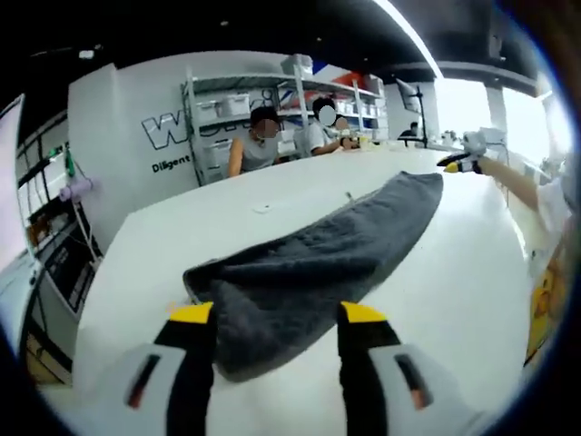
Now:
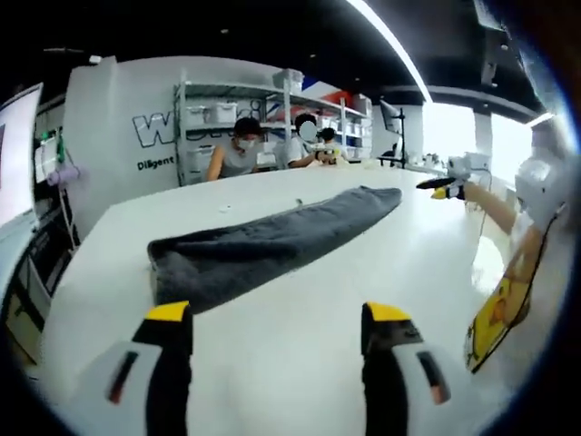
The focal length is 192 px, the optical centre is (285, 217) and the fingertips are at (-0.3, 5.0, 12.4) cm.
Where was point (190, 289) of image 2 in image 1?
[260, 340]
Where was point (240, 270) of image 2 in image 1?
[318, 301]
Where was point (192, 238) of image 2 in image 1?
[241, 258]
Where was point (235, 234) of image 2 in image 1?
[293, 246]
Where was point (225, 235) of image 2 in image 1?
[281, 248]
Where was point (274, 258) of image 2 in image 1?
[354, 278]
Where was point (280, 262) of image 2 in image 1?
[363, 283]
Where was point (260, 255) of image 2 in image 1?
[336, 276]
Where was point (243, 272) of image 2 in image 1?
[325, 304]
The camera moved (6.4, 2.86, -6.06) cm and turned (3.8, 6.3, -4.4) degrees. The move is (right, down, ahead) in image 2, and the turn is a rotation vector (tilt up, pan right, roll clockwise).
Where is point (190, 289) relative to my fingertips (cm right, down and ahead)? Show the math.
Match in image 1: (260, 340)
Lens distortion: too large to triangulate
Estimated depth ≈ 18.4 cm
Right of the camera ≈ -10.5 cm
Down from the camera ≈ 8.0 cm
From the fingertips = (right, down, depth) - fingertips = (-10.5, 8.0, 18.4) - (-0.3, 5.0, 12.4) = (-10.2, 3.0, 6.0) cm
Between the fingers? no
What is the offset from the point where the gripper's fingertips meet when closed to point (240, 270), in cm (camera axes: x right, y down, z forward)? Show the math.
Match in image 1: (318, 301)
Lens distortion: too large to triangulate
Estimated depth ≈ 23.1 cm
Right of the camera ≈ -5.7 cm
Down from the camera ≈ 6.6 cm
From the fingertips = (right, down, depth) - fingertips = (-5.7, 6.6, 23.1) - (-0.3, 5.0, 12.4) = (-5.4, 1.6, 10.7) cm
Between the fingers? no
